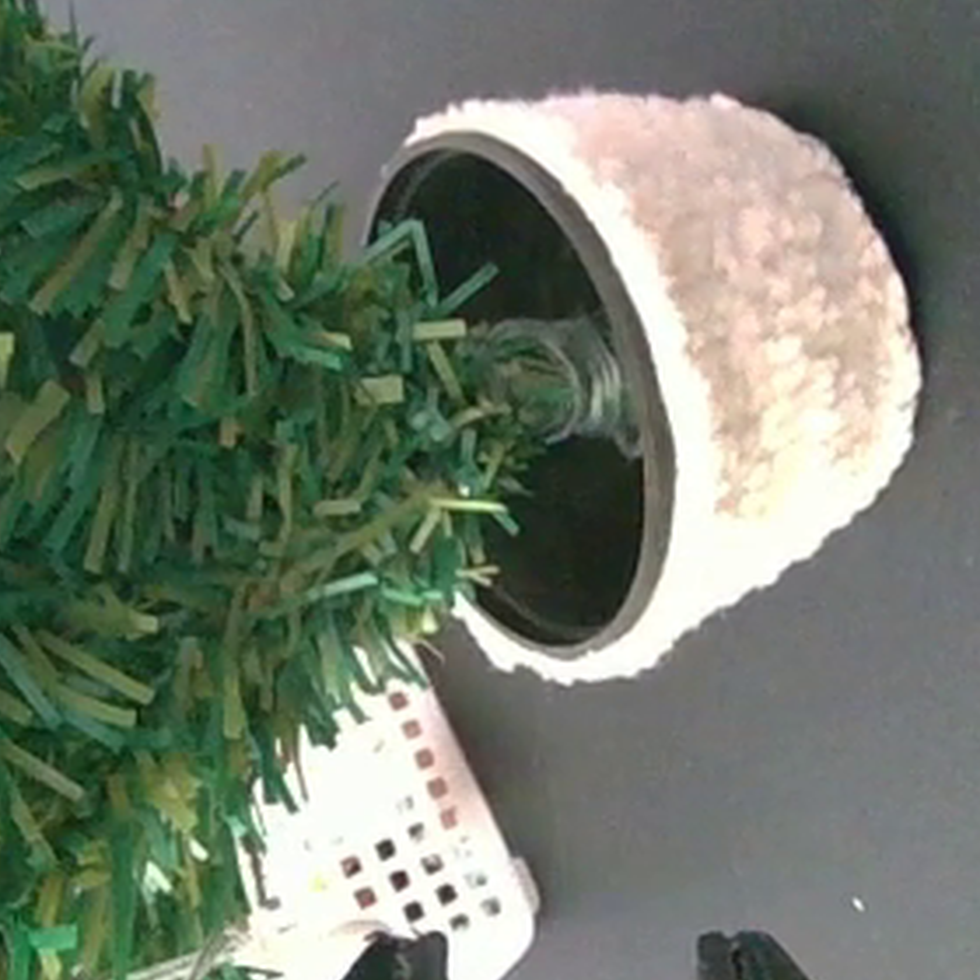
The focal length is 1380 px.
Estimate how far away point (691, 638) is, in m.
0.340
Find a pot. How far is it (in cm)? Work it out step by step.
Location: (698, 229)
Endpoints: (598, 94), (723, 608)
Size in the image = sqrt((723 - 598)^2 + (608 - 94)^2) = 529 px
Actual size: about 8.9 cm
Distance = focal length * actual size / size in the image = 1380 * 8.9 / 529 = 23.2 cm
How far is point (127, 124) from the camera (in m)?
0.178
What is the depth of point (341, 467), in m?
0.206
